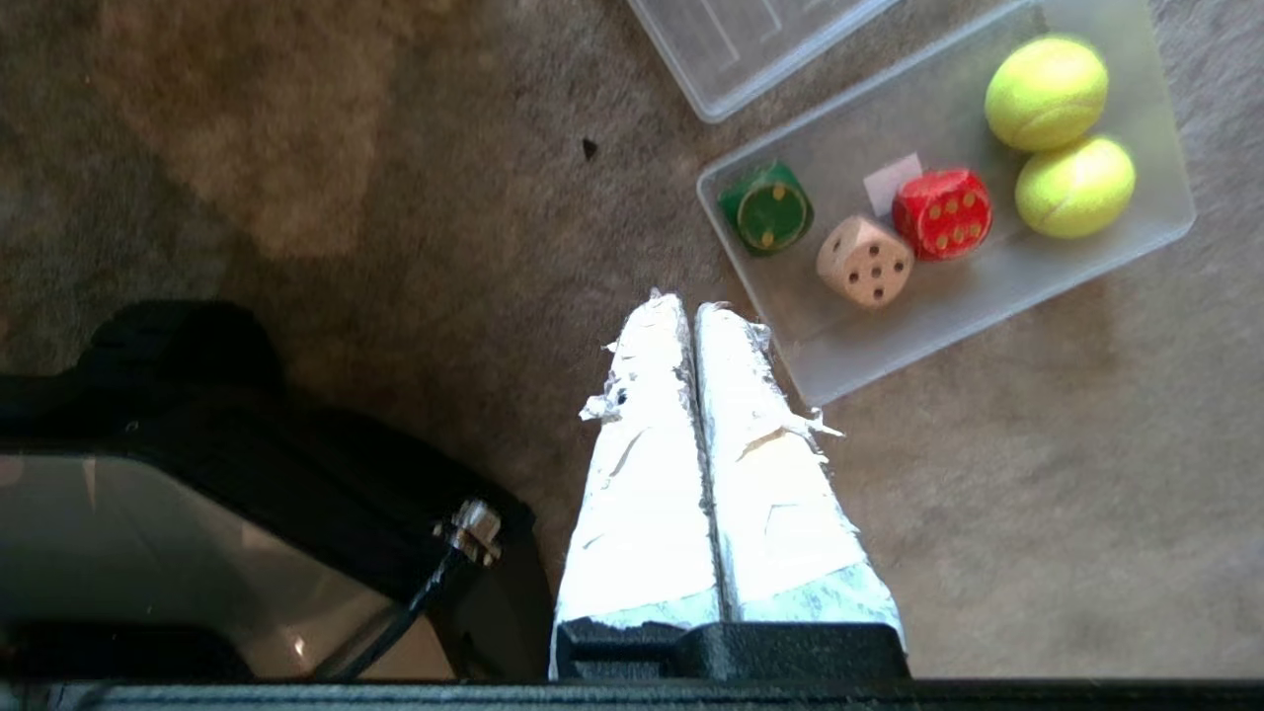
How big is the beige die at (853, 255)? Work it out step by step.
Real size ≈ 6.1 cm
Opposite edges: (826, 240), (904, 285)
Apparent size = √((904 − 826)² + (285 − 240)²) = 90 px
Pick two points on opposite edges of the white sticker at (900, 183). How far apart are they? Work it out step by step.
Real size ≈ 4.1 cm
Opposite edges: (869, 199), (923, 172)
Apparent size = √((923 − 869)² + (199 − 172)²) = 60 px
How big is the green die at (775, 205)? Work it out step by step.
Real size ≈ 4.9 cm
Opposite edges: (735, 231), (802, 190)
Apparent size = √((802 − 735)² + (231 − 190)²) = 79 px
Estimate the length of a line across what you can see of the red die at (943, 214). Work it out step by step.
Real size ≈ 5.9 cm
Opposite edges: (929, 173), (957, 256)
Apparent size = √((957 − 929)² + (256 − 173)²) = 88 px
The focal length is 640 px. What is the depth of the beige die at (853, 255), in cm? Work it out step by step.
Distance = focal length × real size / apparent size = 640 × 6.1 / 90 = 43.4 cm
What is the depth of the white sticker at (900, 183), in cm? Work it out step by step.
Distance = focal length × real size / apparent size = 640 × 4.1 / 60 = 43.7 cm
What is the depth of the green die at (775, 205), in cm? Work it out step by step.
Distance = focal length × real size / apparent size = 640 × 4.9 / 79 = 39.7 cm
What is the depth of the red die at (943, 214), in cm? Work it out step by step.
Distance = focal length × real size / apparent size = 640 × 5.9 / 88 = 42.9 cm
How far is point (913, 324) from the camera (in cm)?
45.6
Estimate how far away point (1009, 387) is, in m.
0.522
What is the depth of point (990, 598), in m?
0.607
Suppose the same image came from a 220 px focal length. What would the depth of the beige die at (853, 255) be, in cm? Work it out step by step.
Distance = focal length × real size / apparent size = 220 × 6.1 / 90 = 14.9 cm
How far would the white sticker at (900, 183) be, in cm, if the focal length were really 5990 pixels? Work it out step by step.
Distance = focal length × real size / apparent size = 5990 × 4.1 / 60 = 409.3 cm
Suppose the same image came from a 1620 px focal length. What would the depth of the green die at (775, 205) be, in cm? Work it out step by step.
Distance = focal length × real size / apparent size = 1620 × 4.9 / 79 = 100.5 cm
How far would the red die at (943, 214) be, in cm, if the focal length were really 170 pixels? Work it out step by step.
Distance = focal length × real size / apparent size = 170 × 5.9 / 88 = 11.4 cm
